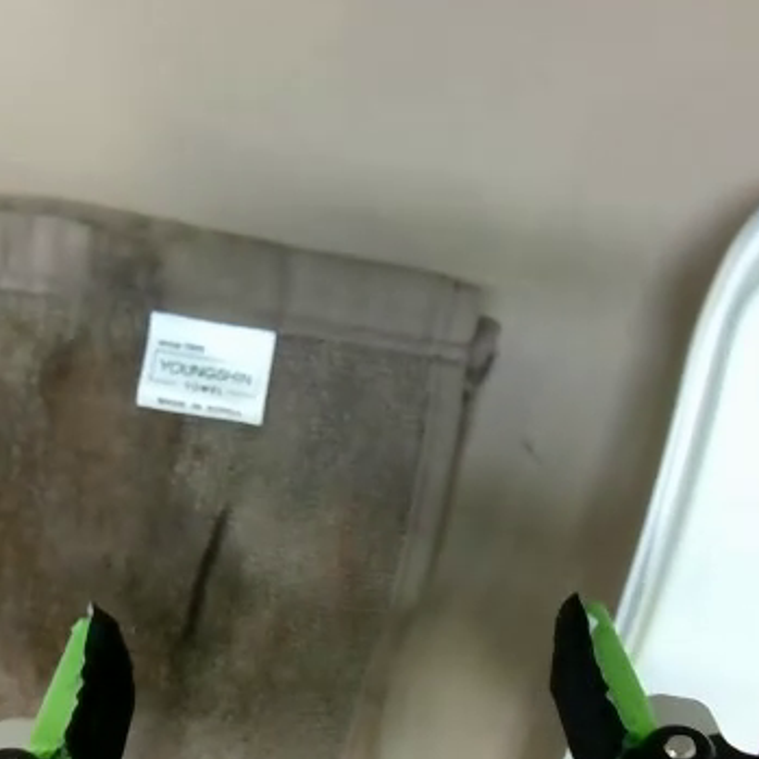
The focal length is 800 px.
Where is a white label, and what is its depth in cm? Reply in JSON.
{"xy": [205, 368], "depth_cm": 18.8}
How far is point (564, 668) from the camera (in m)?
0.124
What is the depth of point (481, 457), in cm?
19.1
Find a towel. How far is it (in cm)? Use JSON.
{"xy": [257, 557], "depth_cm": 19.1}
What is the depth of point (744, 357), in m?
0.175
